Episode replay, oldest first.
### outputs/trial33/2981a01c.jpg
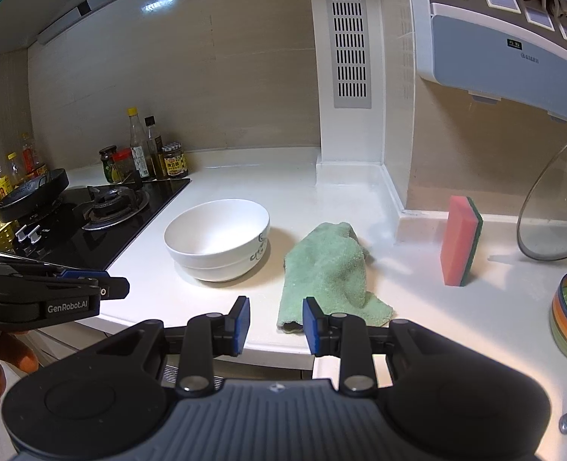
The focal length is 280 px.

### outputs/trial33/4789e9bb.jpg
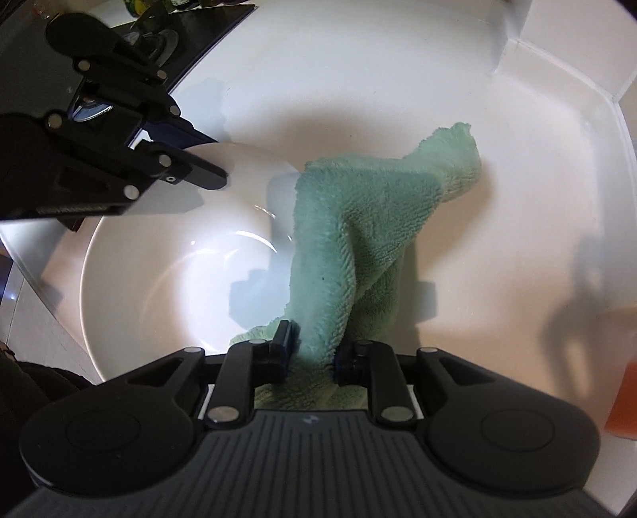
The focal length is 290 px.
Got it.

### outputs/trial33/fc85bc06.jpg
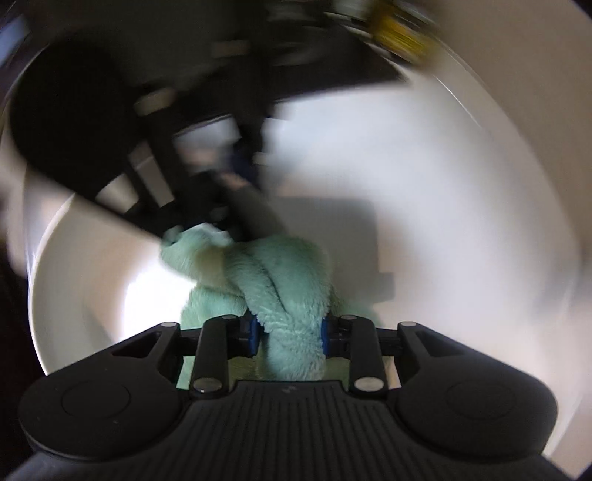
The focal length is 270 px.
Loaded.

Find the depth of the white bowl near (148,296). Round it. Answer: Looks like 19 cm.
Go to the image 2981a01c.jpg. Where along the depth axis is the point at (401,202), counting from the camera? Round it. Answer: 45 cm from the camera.
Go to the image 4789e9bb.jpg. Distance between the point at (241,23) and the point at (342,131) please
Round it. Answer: Straight line: 35 cm.
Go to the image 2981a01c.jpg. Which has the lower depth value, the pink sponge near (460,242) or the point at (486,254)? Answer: The closer one is the pink sponge near (460,242).
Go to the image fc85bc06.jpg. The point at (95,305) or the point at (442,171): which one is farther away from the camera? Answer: The point at (442,171) is the more distant one.
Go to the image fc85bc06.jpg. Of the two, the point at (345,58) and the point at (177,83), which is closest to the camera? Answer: Pretty sure it's the point at (177,83).
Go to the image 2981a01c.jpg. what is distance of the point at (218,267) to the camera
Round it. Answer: Approximately 36 cm.
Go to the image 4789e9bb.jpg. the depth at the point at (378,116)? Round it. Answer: Somewhere near 30 cm.
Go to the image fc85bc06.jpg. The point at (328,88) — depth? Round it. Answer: It's roughly 29 cm from the lens.
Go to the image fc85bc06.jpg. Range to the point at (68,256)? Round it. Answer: 19 cm from the camera.
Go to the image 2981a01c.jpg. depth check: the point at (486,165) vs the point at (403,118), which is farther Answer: Looks like the point at (403,118).
